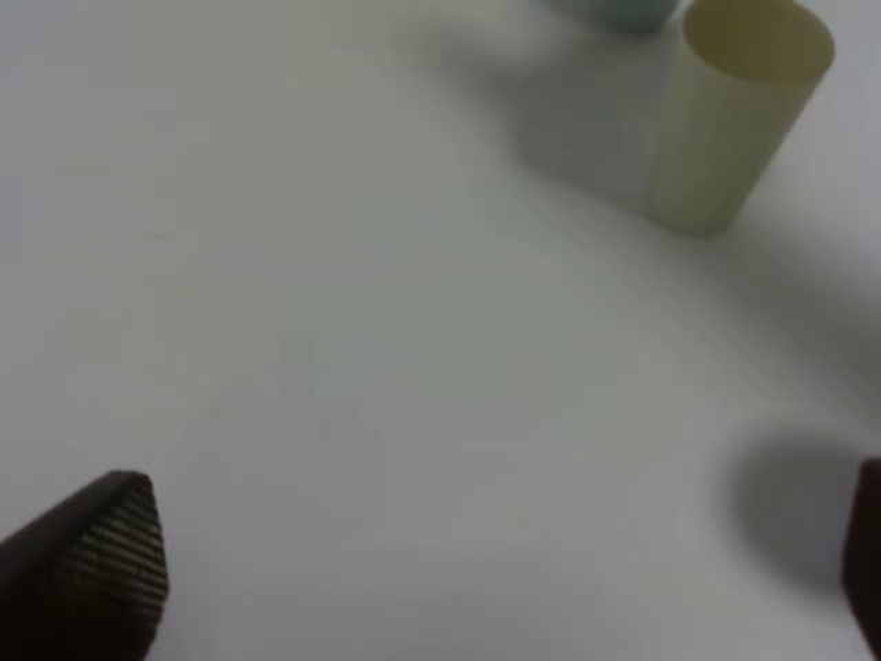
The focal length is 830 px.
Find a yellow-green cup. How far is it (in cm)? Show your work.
Position in the image: (737, 116)
Edge pixels: (667, 101), (790, 128)
Apparent size = sqrt((790 - 667)^2 + (128 - 101)^2) = 126 px
Actual size: about 5.1 cm
Distance from the camera = focal length * actual size / apparent size = 830 * 5.1 / 126 = 33.6 cm
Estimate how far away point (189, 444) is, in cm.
31.9
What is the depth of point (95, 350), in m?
0.35
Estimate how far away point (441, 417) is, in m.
0.33
